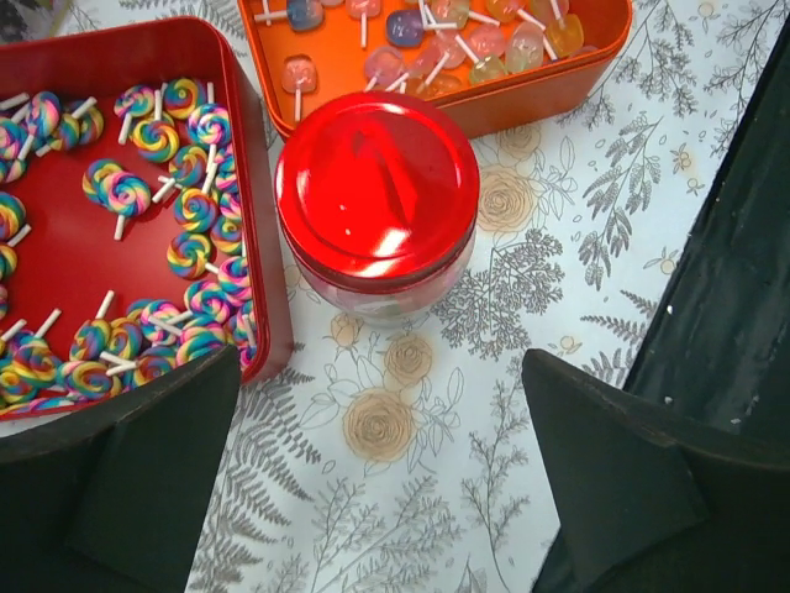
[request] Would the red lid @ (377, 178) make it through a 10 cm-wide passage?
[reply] Yes.
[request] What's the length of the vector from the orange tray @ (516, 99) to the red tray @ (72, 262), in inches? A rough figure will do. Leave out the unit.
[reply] 11
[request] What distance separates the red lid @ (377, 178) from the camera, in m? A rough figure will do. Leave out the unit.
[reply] 0.14
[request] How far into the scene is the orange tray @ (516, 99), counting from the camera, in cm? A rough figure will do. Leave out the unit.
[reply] 25
